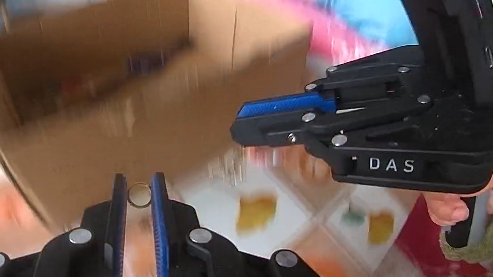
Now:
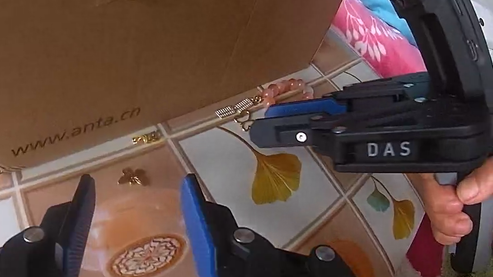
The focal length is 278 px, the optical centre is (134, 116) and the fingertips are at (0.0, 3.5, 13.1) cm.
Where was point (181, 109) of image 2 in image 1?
[179, 171]
